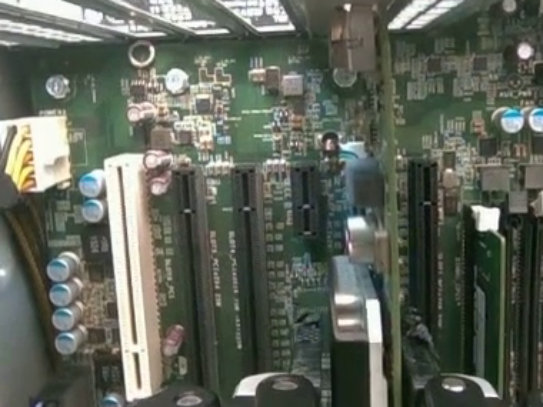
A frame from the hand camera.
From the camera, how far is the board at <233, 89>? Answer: around 19.7 cm
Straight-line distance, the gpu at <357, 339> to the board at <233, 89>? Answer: around 10.3 cm
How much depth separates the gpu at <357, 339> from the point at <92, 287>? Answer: around 8.5 cm
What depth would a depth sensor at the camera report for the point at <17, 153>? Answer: around 18.0 cm
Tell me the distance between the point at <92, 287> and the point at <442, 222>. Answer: around 12.9 cm
